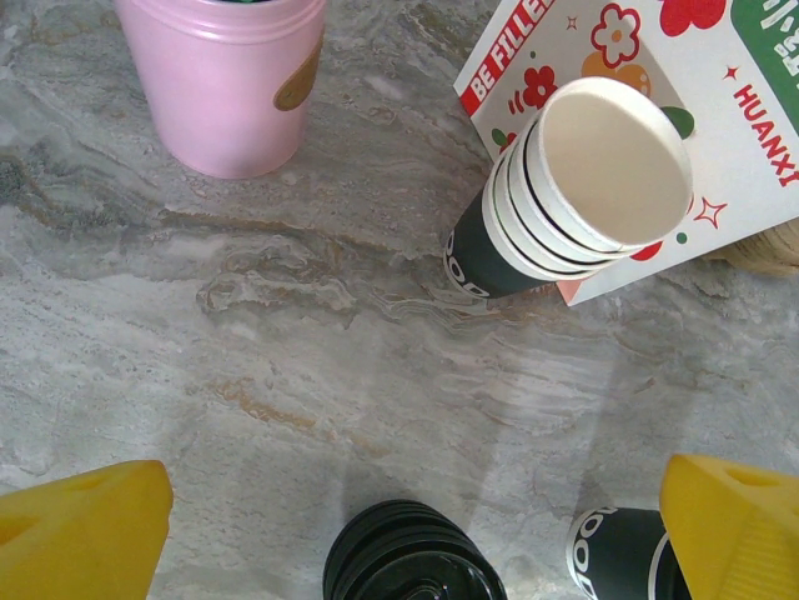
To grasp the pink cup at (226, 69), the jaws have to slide left.
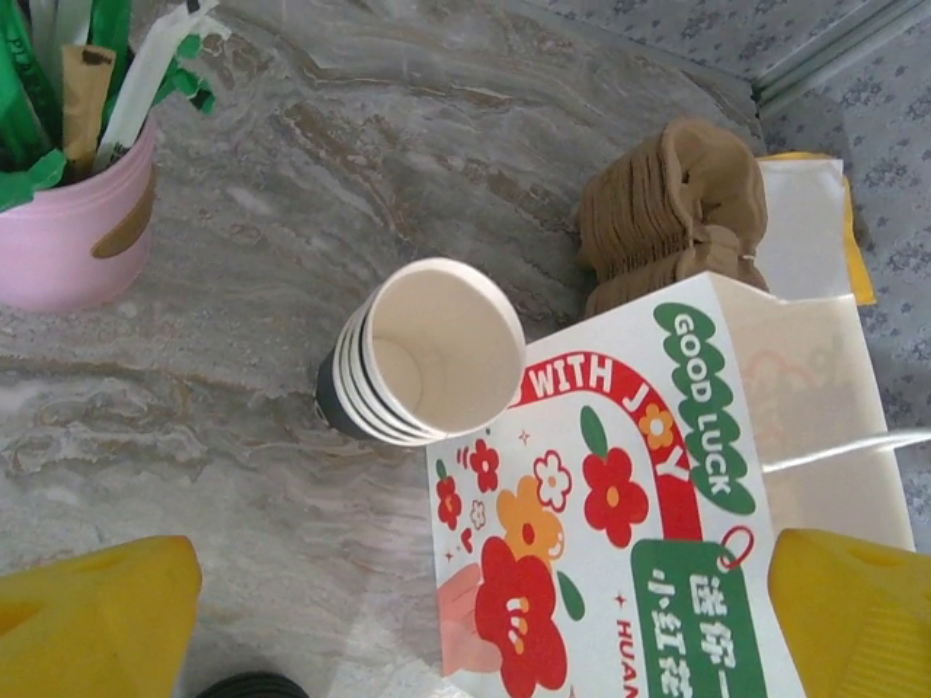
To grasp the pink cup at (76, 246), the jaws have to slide left.
